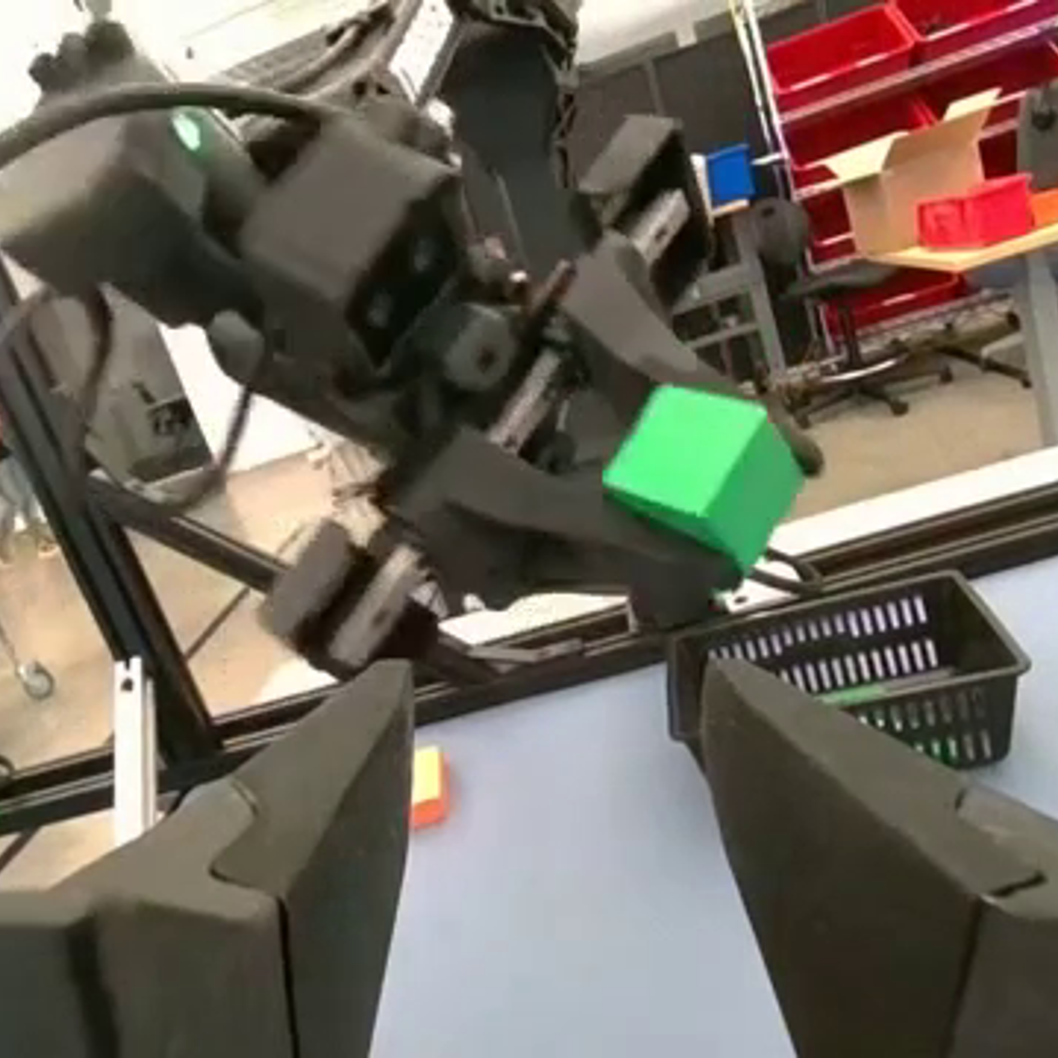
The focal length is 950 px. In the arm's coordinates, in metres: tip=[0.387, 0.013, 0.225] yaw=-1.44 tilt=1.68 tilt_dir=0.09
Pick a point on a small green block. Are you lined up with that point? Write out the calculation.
Small green block: at (706, 471)
Spot straight below the gripper: below the picture
Gap right in the picture ≈ 0.042 m
Gap up in the picture ≈ 0.103 m
Picture right, in the arm's axes = (cos(yaw), sin(yaw)) = (cos(-1.44), sin(-1.44)) = (0.130, -0.991)
Picture up, in the arm's axes = (-sin(yaw), cos(yaw)) = (0.991, 0.130)
Move = gap right × picture right + gap up × picture up = 0.042 × (0.130, -0.991) + 0.103 × (0.991, 0.130) = (0.108, -0.028) m
New position = tip + move = (0.387, 0.013) + (0.108, -0.028) = (0.495, -0.015) m
Length of the move = √(0.108² + (-0.028)²) = 0.112 m
Lined up (within 0.02 m)? 0.112 ≥ 0.02, so no
